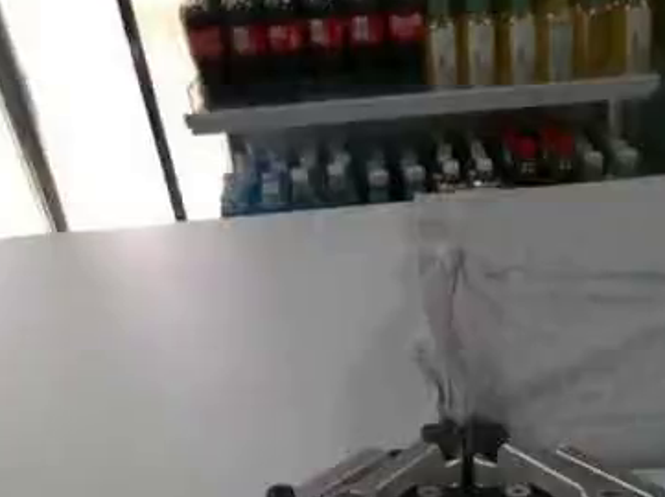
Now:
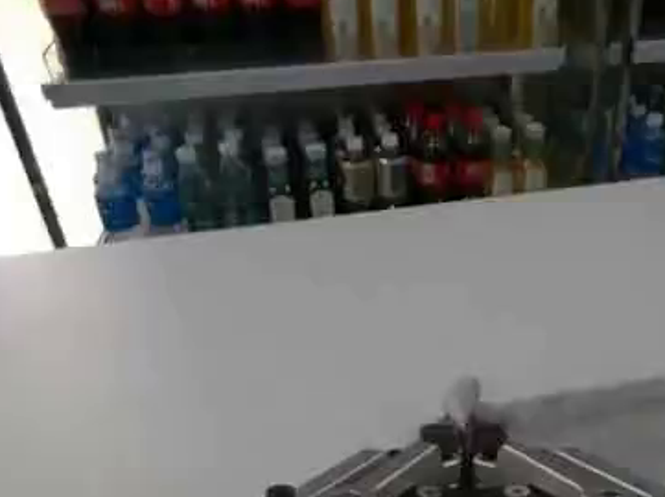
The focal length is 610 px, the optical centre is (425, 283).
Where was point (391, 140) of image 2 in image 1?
[485, 164]
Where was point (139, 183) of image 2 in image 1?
[258, 200]
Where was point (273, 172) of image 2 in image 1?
[375, 191]
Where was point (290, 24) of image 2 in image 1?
[395, 58]
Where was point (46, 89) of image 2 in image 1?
[188, 118]
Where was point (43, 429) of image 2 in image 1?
[162, 334]
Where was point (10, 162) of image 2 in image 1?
[155, 179]
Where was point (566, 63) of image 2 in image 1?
[660, 89]
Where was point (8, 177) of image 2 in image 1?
[152, 200]
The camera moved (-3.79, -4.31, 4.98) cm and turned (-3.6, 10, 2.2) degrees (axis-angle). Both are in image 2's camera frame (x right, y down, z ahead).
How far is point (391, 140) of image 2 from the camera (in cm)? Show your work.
Match in image 1: (485, 164)
Lens distortion: small
With the camera's turn undone = (485, 164) rotated by (3.6, -10, -2.2) degrees = (373, 124)
Shift in x = 373 − 391 = -18 px
Pixels from centre = 373 − 425 = -52 px
Depth = (focal length × move right − pixels from centre × move ahead) / shift = (610 × (-3.79) − (-52) × 4.98) / (-18) = (-2311.9 − (-258.96)) / (-18) = -2052.94 / (-18) = 114.1 cm
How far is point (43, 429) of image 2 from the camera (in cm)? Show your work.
Match in image 1: (162, 334)
Lens distortion: small
With the camera's turn undone = (162, 334) rotated by (3.6, -10, -2.2) degrees = (27, 312)
Shift in y = 312 − 429 = -117 px
Pixels from centre = 312 − 283 = 29 px
Depth = (focal length × move down − pixels from centre × move ahead) / shift = (610 × (-4.31) − 29 × 4.98) / (-117) = (-2629.1 − 144.42) / (-117) = -2773.52 / (-117) = 23.7 cm
